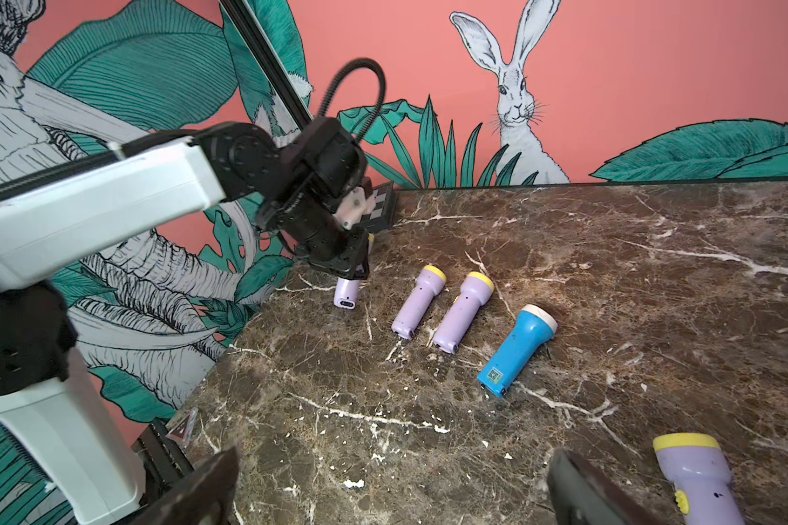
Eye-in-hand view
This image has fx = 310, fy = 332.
- From the camera, how far is the blue flashlight near column 534, row 330 (inches)?
- 15.5 inches
- How far does the lilac flashlight near column 478, row 286 sit from the gripper fingertips (inches)?
- 15.8 inches
- Tell me the sideways distance I'd have to cover to line up with the blue flashlight near column 534, row 330. Measure in inches.
- 6.9 inches to the right
